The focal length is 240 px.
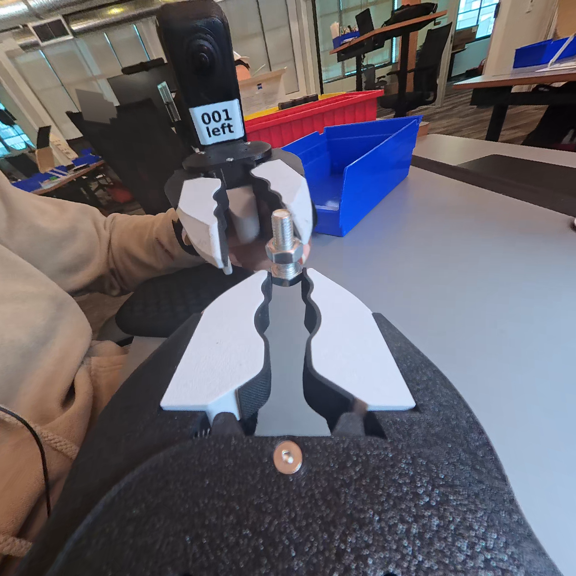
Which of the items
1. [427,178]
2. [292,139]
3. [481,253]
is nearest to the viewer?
[481,253]

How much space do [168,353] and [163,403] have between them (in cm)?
1.8

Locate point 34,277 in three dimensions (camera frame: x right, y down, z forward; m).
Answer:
(-0.261, -0.011, 0.249)

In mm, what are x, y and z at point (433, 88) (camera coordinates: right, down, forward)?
(1723, -2353, 2853)

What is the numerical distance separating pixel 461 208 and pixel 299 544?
0.44m

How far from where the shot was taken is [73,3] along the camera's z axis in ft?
12.55

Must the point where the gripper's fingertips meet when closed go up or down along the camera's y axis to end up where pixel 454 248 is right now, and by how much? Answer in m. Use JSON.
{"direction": "up", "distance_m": 0.040}

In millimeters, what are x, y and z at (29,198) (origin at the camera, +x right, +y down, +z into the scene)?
(-316, -110, 295)

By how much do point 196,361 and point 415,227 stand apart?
0.36 meters

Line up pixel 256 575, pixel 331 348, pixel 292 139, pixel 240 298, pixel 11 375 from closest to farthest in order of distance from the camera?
pixel 256 575
pixel 331 348
pixel 240 298
pixel 11 375
pixel 292 139

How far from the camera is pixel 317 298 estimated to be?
0.338 feet

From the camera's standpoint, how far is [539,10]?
327.5 cm

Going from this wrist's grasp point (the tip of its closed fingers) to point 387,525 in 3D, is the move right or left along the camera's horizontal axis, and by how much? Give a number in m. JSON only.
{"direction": "right", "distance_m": 0.017}

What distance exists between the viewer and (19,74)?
179.80 inches

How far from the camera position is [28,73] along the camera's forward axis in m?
4.66

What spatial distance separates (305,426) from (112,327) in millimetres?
429

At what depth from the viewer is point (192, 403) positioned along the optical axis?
0.06 metres

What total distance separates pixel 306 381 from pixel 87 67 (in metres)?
7.67

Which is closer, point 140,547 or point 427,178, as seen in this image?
point 140,547

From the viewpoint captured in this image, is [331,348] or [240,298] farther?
[240,298]

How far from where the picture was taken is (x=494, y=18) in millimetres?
3365

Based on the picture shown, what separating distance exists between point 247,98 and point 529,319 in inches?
56.41

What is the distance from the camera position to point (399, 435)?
0.186 feet

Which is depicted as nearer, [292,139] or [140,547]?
[140,547]

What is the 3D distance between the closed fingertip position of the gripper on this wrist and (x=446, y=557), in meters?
0.12

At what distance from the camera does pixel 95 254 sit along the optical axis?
1.079ft

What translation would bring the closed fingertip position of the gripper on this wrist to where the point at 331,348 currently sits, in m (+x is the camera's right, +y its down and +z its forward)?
(0.014, 0.028, -0.065)
